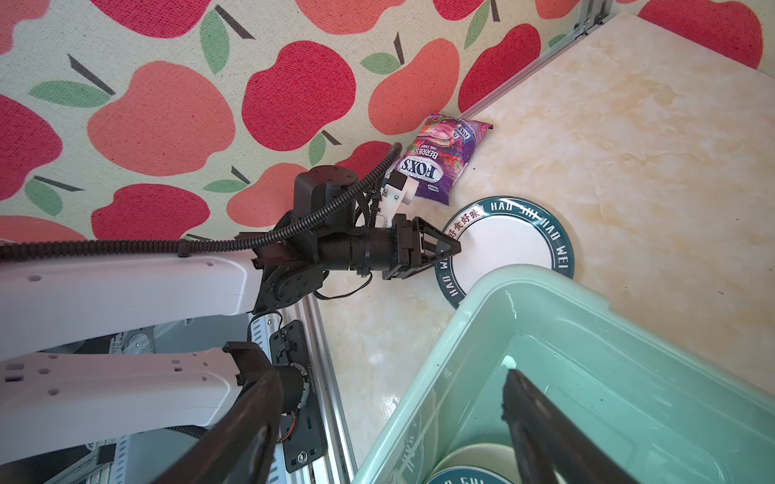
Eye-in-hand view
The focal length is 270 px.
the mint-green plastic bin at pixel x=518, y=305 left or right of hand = right
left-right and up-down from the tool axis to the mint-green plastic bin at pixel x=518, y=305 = 4.5 inches right; 2.9 inches down
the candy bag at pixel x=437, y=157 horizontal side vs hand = right
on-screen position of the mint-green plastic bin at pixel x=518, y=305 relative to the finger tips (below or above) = above
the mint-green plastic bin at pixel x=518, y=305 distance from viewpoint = 9.5 inches
